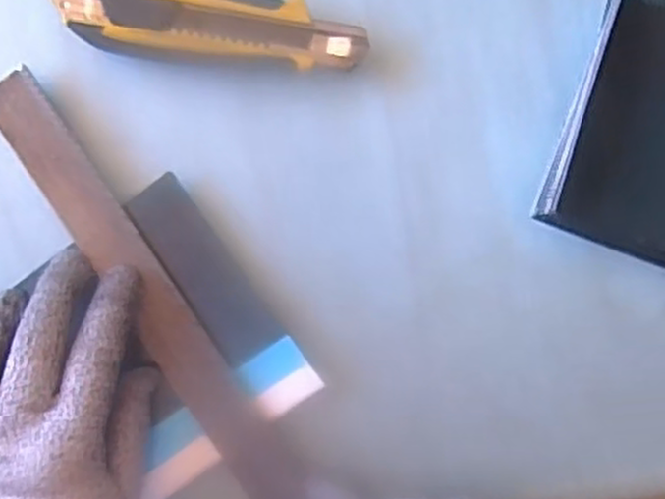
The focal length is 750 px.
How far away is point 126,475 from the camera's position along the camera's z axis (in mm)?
332

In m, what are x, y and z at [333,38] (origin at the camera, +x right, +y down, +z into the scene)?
(-0.001, -0.095, 0.340)

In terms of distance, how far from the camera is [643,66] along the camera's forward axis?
0.34 metres

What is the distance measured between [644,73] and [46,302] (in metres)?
0.28

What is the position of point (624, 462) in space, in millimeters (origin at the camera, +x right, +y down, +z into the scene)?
(132, 97, 365)

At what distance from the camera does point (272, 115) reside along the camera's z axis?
14.22 inches

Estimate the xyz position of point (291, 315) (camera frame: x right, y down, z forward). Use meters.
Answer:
(-0.021, 0.031, 0.355)

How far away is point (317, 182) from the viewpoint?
14.16 inches

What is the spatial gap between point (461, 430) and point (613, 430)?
0.07 m

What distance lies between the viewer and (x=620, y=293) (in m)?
0.37

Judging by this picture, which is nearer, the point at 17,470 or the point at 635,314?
the point at 17,470

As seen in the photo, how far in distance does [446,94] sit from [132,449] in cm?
21.9

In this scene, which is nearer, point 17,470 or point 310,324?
point 17,470

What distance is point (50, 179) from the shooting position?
1.122 ft

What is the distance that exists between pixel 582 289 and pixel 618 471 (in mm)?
85

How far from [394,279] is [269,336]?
2.54 inches

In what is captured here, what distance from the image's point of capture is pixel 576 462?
0.36 m

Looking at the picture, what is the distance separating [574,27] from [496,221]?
0.10 meters

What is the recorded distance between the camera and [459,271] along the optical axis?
0.36 m

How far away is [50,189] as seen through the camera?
34.2 cm

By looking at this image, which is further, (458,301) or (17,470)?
(458,301)
